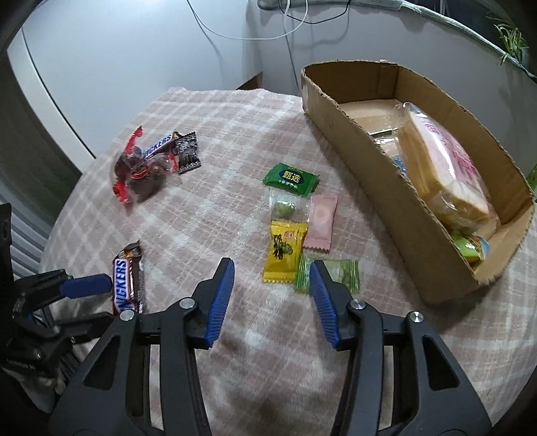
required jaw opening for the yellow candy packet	2 cm
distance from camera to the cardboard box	23 cm
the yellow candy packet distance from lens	15 cm
